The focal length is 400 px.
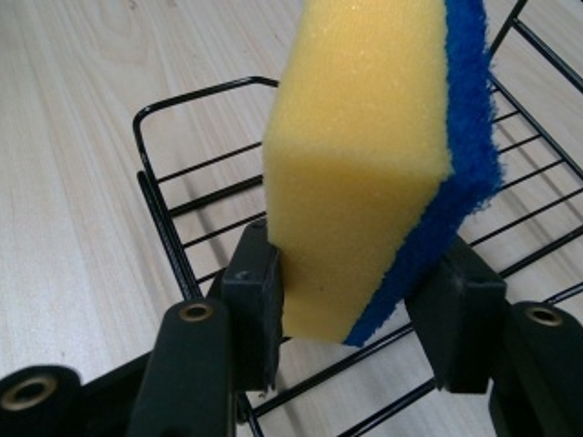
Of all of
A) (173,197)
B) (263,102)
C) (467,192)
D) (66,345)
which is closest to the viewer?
(467,192)

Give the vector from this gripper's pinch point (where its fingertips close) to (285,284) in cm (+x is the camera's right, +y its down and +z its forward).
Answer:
(-1.4, 0.9, -1.7)

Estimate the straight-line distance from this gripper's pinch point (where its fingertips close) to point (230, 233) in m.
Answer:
0.105

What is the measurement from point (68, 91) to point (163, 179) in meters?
0.092

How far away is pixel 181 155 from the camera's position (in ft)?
0.752

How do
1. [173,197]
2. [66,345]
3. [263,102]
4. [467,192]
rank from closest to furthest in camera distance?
1. [467,192]
2. [66,345]
3. [173,197]
4. [263,102]

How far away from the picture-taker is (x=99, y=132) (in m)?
0.234

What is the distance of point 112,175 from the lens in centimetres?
22.1

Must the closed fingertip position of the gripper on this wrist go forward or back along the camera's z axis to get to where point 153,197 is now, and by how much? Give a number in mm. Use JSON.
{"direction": "forward", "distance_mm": 62}

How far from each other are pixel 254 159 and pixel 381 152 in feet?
0.578

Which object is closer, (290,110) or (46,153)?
(290,110)

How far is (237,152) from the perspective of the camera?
232mm

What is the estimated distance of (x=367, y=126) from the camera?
2.37 inches

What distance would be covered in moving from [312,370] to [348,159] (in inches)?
5.55

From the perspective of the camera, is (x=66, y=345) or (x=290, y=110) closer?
(x=290, y=110)

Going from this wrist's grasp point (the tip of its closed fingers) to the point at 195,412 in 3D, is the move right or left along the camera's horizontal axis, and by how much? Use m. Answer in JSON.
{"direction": "left", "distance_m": 0.025}

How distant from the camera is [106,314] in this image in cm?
18.6

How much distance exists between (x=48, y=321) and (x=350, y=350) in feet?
0.456

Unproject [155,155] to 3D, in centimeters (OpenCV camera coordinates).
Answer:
(-7.7, -3.6, 22.9)

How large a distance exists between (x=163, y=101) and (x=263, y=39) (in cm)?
8.9

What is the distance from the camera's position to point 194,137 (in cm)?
23.6

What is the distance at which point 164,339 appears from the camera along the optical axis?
0.208ft

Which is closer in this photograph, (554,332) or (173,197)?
(554,332)

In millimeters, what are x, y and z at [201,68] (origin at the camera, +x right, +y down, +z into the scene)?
(-59, -99, 262)

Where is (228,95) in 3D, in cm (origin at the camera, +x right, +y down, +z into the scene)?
(-4.0, -7.8, 25.2)

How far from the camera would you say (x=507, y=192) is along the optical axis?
232 millimetres

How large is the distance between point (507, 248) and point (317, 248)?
17.7 centimetres
